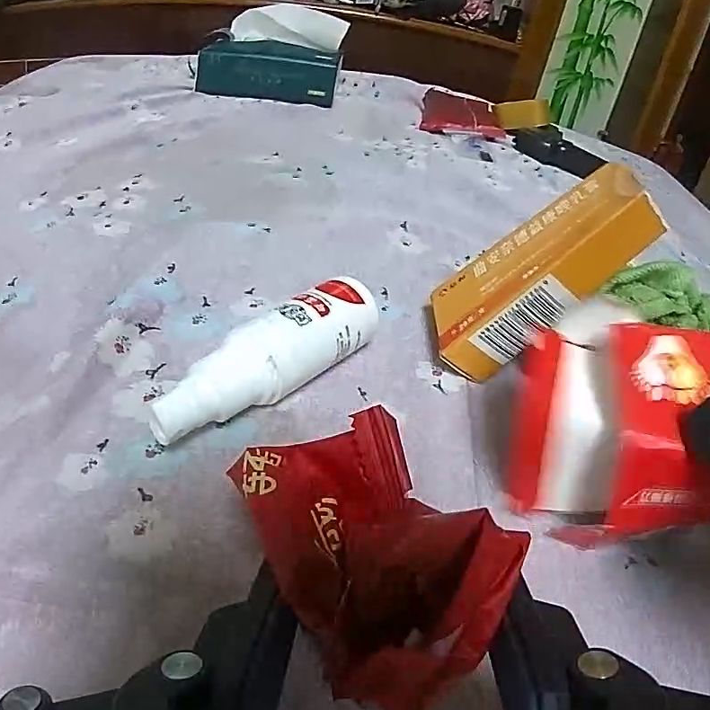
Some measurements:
How far is the tissue box located at (x=269, y=71) to the carton located at (x=628, y=430), in cm? Tell me briefly.
Answer: approx 50.6 cm
Do you know how wide the white spray bottle located at (x=278, y=359) is, in cm? Tell me briefly.
Answer: 3.0 cm or so.
Camera-wise, the carton located at (x=628, y=430) or the orange box located at (x=547, y=278), which is closer? Answer in a sentence.
Answer: That would be the carton.
what depth is the tissue box located at (x=269, y=71) at
Give it in cm. Answer in a sentence.
Answer: I'd estimate 46.6 cm.
Which is at less depth: the crumpled red foil wrapper located at (x=386, y=565) or the white spray bottle located at (x=278, y=359)? Tell me briefly.
Answer: Should be the crumpled red foil wrapper.
